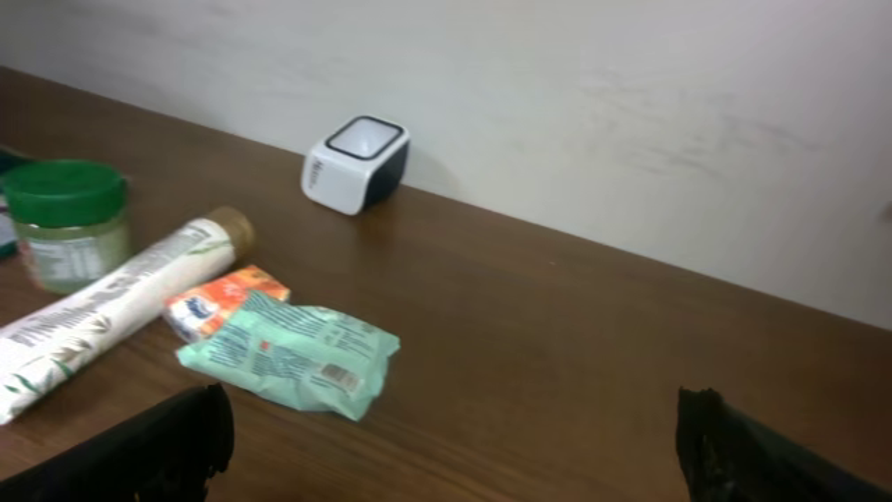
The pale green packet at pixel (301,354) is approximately 6.4cm in width.
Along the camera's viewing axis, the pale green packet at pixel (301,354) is 29.0cm out.
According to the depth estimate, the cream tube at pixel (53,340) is 26.7cm from the camera.
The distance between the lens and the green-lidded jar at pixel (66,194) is 30.3cm.
